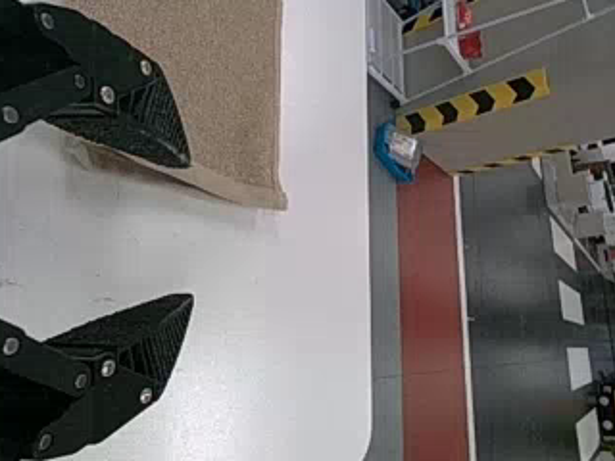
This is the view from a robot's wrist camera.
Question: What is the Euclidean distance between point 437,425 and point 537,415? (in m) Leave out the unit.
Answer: 2.24

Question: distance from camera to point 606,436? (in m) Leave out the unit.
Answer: 6.53

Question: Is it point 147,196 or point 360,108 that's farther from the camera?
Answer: point 360,108

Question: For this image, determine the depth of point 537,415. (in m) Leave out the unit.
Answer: 3.91

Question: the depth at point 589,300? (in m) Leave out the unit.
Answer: 7.68

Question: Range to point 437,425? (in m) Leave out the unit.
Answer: 2.38

